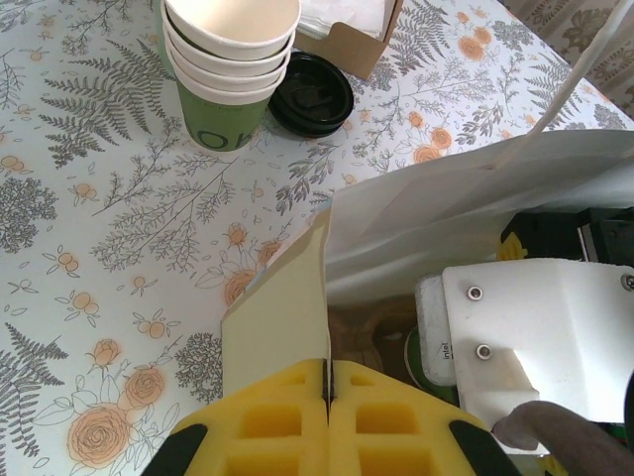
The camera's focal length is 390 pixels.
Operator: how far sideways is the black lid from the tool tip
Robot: 1.2 cm to the left
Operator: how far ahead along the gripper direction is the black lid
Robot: 35.2 cm
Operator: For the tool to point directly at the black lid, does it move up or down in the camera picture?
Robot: up
